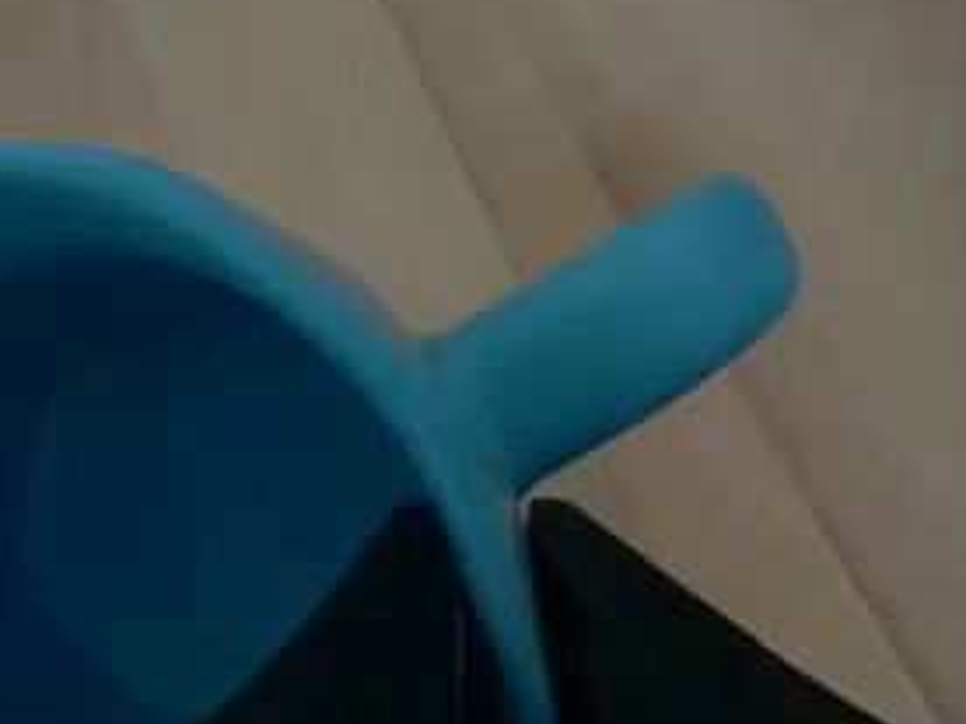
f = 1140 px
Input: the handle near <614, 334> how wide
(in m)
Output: It measures about 0.014 m.
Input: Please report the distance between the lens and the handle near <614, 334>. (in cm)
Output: Its depth is about 9.1 cm.
